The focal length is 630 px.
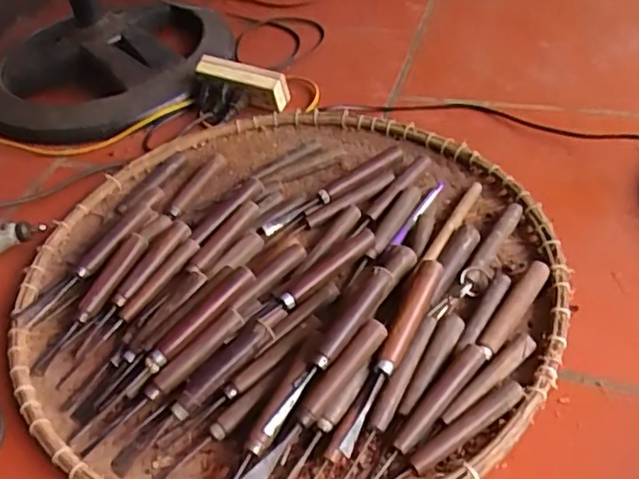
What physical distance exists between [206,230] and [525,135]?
419 millimetres

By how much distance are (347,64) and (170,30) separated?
0.312 metres

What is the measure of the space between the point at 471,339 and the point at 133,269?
342mm

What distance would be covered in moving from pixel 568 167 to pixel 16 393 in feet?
2.076

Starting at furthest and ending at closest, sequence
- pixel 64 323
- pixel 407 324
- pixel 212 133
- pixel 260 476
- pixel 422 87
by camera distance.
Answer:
pixel 422 87, pixel 212 133, pixel 64 323, pixel 407 324, pixel 260 476

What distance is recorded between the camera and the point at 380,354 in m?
0.529

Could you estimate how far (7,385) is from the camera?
1.867 feet

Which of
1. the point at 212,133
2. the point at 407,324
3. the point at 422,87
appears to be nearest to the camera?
the point at 407,324

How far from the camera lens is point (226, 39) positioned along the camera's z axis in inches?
40.51

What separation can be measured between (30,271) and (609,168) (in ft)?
2.123

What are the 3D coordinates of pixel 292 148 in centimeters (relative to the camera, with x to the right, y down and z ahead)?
(-3.5, -11.6, 81.2)

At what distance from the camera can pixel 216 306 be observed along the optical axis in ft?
1.877

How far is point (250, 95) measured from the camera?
0.867 meters

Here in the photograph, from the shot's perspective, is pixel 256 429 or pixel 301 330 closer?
pixel 256 429

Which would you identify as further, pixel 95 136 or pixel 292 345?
pixel 95 136

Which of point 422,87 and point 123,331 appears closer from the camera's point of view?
point 123,331

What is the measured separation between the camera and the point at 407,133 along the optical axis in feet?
2.572

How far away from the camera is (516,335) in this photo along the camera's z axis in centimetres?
55.2

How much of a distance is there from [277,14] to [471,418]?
830 millimetres

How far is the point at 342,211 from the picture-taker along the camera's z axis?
27.46 inches

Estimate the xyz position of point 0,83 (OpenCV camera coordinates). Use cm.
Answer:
(-48.2, -23.6, 95.7)

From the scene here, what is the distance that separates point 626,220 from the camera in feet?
2.195

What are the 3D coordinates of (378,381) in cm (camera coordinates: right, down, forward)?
(4.9, 11.9, 53.2)
